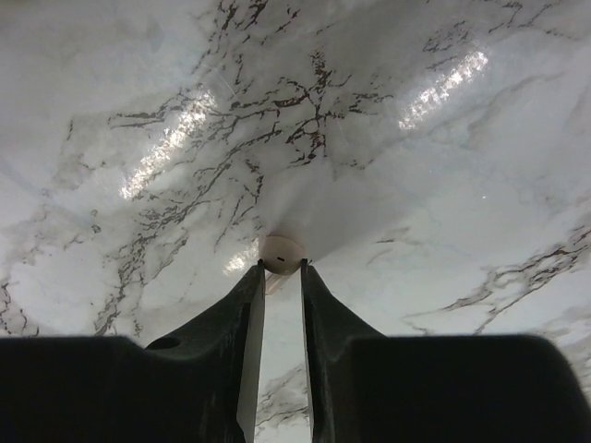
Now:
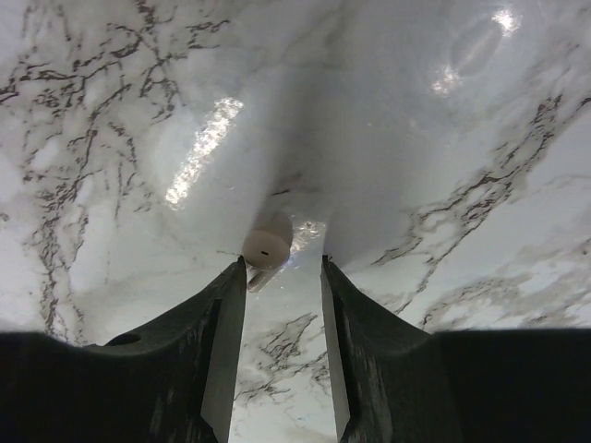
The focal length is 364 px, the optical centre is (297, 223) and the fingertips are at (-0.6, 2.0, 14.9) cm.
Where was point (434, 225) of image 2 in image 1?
[505, 283]
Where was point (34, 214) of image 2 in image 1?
[130, 230]
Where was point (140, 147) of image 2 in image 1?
[268, 185]
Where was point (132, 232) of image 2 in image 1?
[228, 258]
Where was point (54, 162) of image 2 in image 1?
[174, 186]
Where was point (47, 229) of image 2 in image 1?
[138, 245]
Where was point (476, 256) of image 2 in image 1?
[530, 311]
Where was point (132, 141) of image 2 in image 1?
[262, 179]
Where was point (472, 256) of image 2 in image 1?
[527, 310]
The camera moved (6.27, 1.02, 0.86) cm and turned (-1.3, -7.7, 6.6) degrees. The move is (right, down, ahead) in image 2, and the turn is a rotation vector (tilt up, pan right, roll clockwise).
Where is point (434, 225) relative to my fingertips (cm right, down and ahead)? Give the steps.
In image 1: (505, 283)
Lens distortion: small
Without the rotation = (505, 283) rotated by (1.3, 7.7, -6.6) degrees = (581, 250)
Shift in x = 581 - 434 = 147 px
Pixels from centre = 581 - 297 = 284 px
Depth = (focal length * move right - pixels from centre * move ahead) / shift = (364 * 6.27 - 284 * 0.86) / 147 = (2282.28 - 244.24) / 147 = 2038.04 / 147 = 13.9 cm
Right of the camera = (x - centre x) * depth / focal length = (434 - 297) * 13.9 / 364 = 5.2 cm
Down from the camera = (y - centre y) * depth / focal length = (225 - 223) * 13.9 / 364 = 0.1 cm
From the fingertips = (right, down, depth) - fingertips = (5.2, 0.1, 13.9) - (-0.6, 2.0, 14.9) = (5.8, -1.9, -1.0) cm
Would the fingertips close on that exact spot? no
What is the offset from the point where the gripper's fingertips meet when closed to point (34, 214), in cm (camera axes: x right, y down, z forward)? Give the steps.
In image 1: (130, 230)
Lens distortion: small
Without the rotation = (130, 230) rotated by (1.3, 7.7, -6.6) degrees = (187, 237)
Shift in x = 187 - 34 = 153 px
Pixels from centre = 187 - 297 = -110 px
Depth = (focal length * move right - pixels from centre * move ahead) / shift = (364 * 6.27 - (-110) * 0.86) / 153 = (2282.28 - (-94.6)) / 153 = 2376.88 / 153 = 15.5 cm
Right of the camera ≈ -11.4 cm
Down from the camera ≈ -0.4 cm
From the fingertips = (right, down, depth) - fingertips = (-11.4, -0.4, 15.5) - (-0.6, 2.0, 14.9) = (-10.8, -2.4, 0.6) cm
Would the fingertips close on that exact spot? no
